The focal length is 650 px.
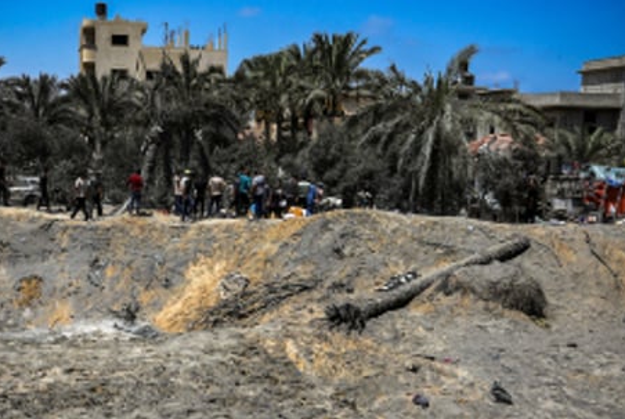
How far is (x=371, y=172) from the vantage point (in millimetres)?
25336

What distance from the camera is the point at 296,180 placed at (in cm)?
2468

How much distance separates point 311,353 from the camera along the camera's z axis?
9.59 metres

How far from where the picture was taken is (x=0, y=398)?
741 cm

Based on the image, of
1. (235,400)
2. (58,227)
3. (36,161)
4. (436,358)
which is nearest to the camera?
(235,400)

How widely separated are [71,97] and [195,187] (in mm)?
15720

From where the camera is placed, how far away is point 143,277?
15923 millimetres

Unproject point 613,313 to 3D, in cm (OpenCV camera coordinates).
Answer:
(569, 198, 1266)

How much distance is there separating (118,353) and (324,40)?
23926 millimetres

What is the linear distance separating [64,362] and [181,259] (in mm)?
7646

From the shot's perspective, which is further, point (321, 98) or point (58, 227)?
point (321, 98)

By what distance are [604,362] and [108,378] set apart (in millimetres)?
7418

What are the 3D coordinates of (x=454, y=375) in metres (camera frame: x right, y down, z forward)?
(2.06, 2.43, 9.58)

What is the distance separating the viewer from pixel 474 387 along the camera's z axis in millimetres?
9290

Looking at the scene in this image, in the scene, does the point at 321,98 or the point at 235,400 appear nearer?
the point at 235,400

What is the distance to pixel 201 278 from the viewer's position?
50.7 feet

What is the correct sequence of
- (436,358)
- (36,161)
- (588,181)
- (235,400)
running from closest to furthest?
(235,400)
(436,358)
(588,181)
(36,161)

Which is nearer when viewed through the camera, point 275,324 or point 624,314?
point 275,324

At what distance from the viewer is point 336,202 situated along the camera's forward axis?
2347 cm

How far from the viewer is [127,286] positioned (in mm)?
15785

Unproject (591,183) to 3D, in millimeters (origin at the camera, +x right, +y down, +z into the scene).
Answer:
(9821, -909, 23734)

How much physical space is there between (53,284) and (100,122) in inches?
641

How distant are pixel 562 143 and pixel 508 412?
30.9 meters
